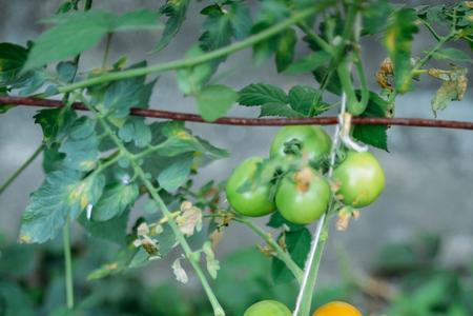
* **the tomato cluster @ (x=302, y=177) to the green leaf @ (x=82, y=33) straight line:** 23.9 cm
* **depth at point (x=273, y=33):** 108.5 cm
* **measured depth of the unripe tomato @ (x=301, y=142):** 122.2 cm
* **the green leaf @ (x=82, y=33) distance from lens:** 111.4 cm
